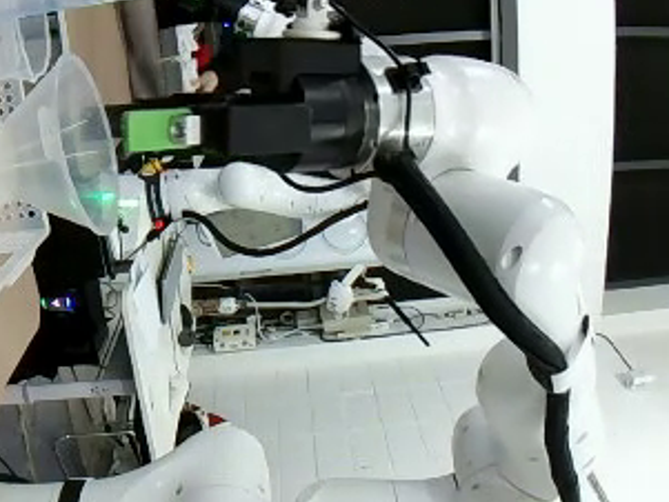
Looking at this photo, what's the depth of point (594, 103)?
15.5 feet
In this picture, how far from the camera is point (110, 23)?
6.7 feet
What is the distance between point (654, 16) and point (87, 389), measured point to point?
13.5 feet
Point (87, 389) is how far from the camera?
6.8 feet
